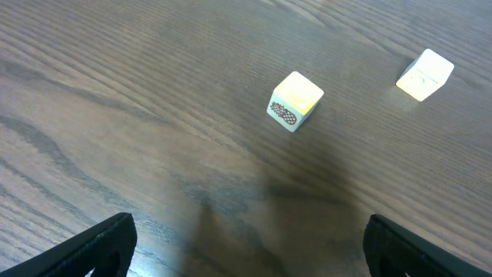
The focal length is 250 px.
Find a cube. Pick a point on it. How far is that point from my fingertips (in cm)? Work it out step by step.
Where the fingertips would meet: at (245, 227), depth ≈ 9.5 cm
Cube: at (296, 96), depth ≈ 18.3 cm
Forward = object depth - fingertip depth = 18.3 - 9.5 = 8.8 cm
Right of the fingertips ≈ 3.6 cm
Down from the fingertips ≈ -6.5 cm
Straight-line distance = √(forward² + right² + down²) = √(8.8² + 3.6² + (-6.5)²) = 11.5 cm
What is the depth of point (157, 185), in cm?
17.4
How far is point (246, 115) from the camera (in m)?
0.207
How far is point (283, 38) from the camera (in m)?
0.252
